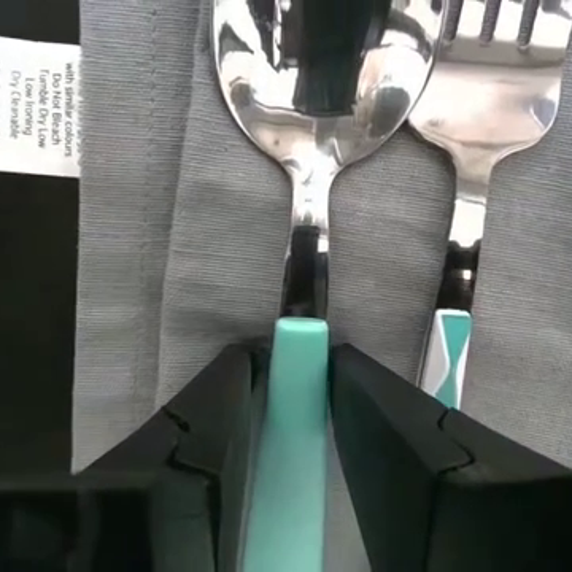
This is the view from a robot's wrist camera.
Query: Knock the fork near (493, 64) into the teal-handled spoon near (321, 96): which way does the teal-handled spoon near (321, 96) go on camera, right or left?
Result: left
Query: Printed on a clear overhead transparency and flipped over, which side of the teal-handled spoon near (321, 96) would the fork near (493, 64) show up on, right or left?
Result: left
